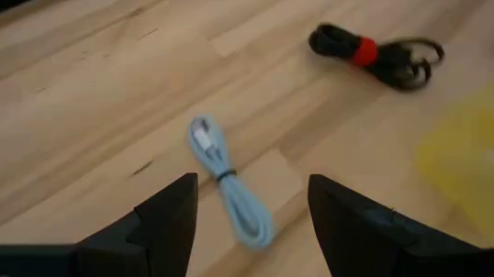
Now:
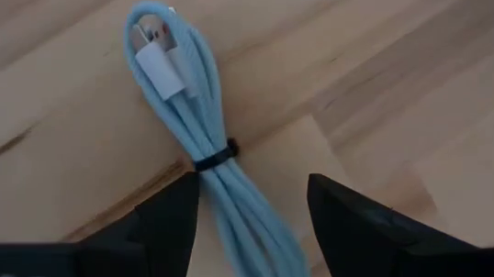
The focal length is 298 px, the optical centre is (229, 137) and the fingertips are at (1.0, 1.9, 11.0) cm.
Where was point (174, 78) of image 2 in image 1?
[208, 141]
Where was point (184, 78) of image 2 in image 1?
[211, 140]
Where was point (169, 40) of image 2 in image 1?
[207, 127]
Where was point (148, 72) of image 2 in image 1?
[198, 139]
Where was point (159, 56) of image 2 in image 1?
[202, 133]
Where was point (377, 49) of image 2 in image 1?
[303, 118]
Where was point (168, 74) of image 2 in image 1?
[206, 139]
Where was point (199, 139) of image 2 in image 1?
[219, 165]
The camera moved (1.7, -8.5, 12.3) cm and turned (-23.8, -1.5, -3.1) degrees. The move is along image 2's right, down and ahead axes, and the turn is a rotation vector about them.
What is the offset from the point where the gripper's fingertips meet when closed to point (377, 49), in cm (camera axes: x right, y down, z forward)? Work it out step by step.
Same point in image 1: (303, 118)
Lens distortion: small
With the camera's turn undone = (303, 118) rotated by (23.8, 1.5, 3.1) degrees = (326, -13)
Disparity in y = -13 - 49 = -62 px
Pixels from centre = -13 - 137 = -150 px
Depth = (focal length × move down - pixels from centre × move ahead) / disparity = (298 × (-8.5) - (-150) × 12.3) / (-62) = (-2533 - (-1845)) / (-62) = -688 / (-62) = 11.1 cm
Right of the camera = (x - centre x) × depth / focal length = (377 - 229) × 11.1 / 298 = 5.5 cm
Down from the camera = (y - centre y) × depth / focal length = (49 - 137) × 11.1 / 298 = -3.3 cm
Offset = (right, down, depth) - fingertips = (5.5, -3.3, 11.1) - (1.0, 1.9, 11.0) = (4.5, -5.2, 0.1) cm
Is that point where the fingertips would close? no
